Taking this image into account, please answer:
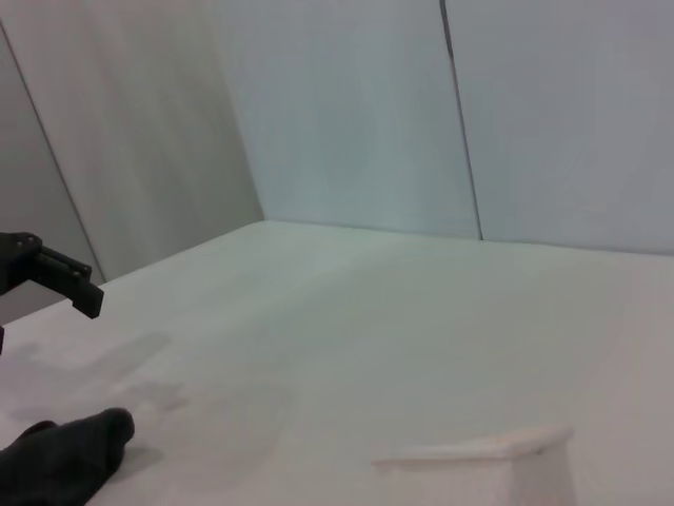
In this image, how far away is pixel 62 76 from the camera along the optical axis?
5.642ft

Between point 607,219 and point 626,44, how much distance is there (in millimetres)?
131

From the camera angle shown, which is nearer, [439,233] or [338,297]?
[338,297]

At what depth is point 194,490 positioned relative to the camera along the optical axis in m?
0.345

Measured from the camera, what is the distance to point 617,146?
468 mm

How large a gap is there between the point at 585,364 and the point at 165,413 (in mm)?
271

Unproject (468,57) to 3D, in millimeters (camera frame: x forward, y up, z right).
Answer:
(533, 165, 103)

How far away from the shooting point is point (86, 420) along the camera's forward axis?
14.56 inches

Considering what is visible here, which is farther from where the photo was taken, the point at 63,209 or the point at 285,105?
the point at 63,209

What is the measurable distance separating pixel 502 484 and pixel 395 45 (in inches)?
16.54

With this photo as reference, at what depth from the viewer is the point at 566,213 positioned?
523 mm

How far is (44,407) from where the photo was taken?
48.9cm

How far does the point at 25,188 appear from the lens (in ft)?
6.124

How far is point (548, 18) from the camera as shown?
0.468 m

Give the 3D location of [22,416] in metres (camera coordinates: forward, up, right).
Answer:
(0.482, -0.121, -0.240)

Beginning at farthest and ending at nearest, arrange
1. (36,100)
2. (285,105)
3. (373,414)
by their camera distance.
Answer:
1. (36,100)
2. (285,105)
3. (373,414)

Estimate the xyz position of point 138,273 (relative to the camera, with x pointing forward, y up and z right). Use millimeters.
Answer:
(778, -22, -249)

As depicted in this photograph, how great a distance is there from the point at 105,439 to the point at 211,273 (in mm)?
364

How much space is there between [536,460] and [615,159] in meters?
0.260

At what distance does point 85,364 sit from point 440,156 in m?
0.367

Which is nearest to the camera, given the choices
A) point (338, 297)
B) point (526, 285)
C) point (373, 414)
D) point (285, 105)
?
point (373, 414)

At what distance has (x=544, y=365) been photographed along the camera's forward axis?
384 mm
